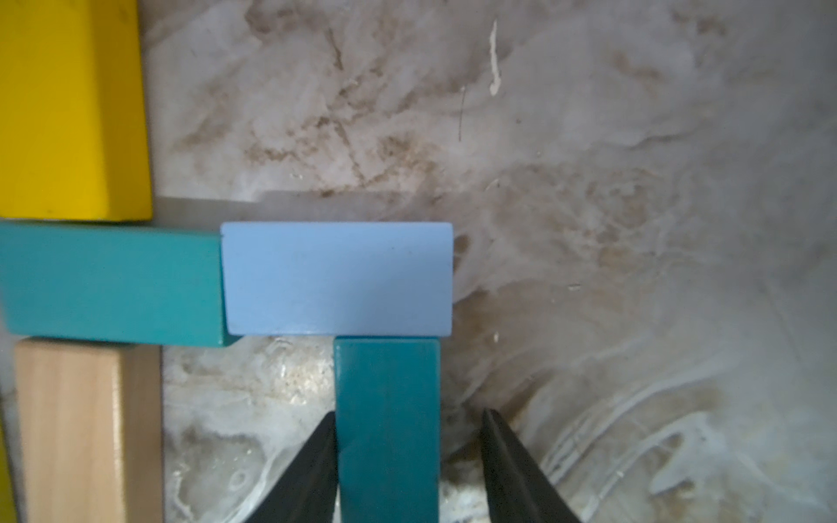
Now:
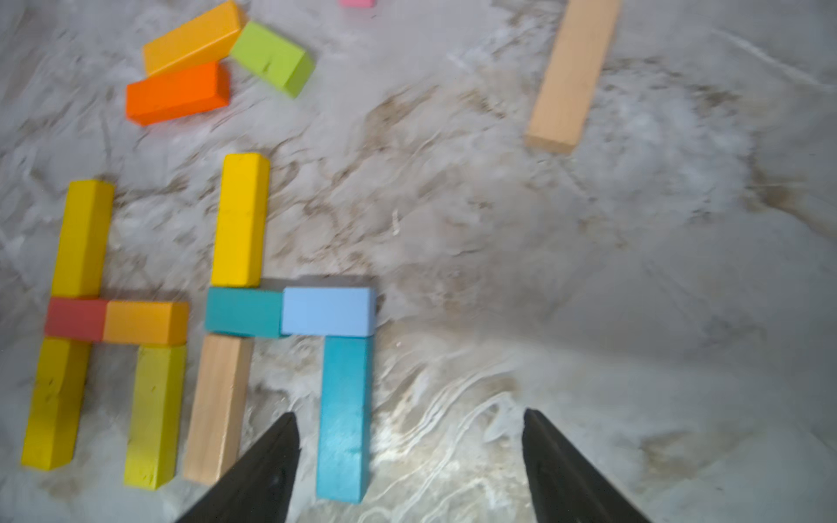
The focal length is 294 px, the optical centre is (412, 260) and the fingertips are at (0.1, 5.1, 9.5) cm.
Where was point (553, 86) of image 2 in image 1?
out of view
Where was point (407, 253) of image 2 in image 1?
[522, 139]
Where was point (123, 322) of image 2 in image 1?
out of view
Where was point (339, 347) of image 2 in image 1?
[372, 359]
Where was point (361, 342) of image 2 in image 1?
[424, 347]
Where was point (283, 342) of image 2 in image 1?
[233, 347]
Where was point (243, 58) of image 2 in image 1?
out of view
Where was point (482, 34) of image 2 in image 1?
out of view
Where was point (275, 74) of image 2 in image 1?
out of view
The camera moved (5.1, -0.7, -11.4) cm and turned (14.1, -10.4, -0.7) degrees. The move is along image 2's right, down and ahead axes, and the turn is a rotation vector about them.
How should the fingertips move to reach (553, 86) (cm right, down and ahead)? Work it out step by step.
Same point in image 1: out of view, so can't triangulate
Depth ≈ 17.8 cm
Right of the camera ≈ 8.6 cm
Down from the camera ≈ -9.8 cm
From the fingertips = (right, down, depth) − fingertips = (8.6, -9.8, 17.8) − (0.1, 5.1, 9.5) = (8.5, -14.9, 8.3) cm
Is that point where the fingertips would close? no
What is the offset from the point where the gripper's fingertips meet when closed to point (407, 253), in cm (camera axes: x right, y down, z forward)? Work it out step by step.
Same point in image 1: (522, 139)
Lens distortion: small
With the camera's turn undone = (522, 139) rotated by (-14.1, 10.4, 0.7) degrees = (579, 212)
Shift in x = 579 − 407 = 172 px
Pixels from centre = 579 − 412 = 167 px
Depth = (focal length × move right − pixels from centre × move ahead) / shift = (294 × 5.1 − 167 × (-11.4)) / 172 = (1499.4 − (-1903.8)) / 172 = 3403.2 / 172 = 19.8 cm
Right of the camera = (x − centre x) × depth / focal length = (407 − 412) × 19.8 / 294 = -0.3 cm
Down from the camera = (y − centre y) × depth / focal length = (253 − 260) × 19.8 / 294 = -0.5 cm
From the fingertips = (right, down, depth) − fingertips = (-0.3, -0.5, 19.8) − (0.1, 5.1, 9.5) = (-0.4, -5.6, 10.3) cm
Is that point where the fingertips would close? no
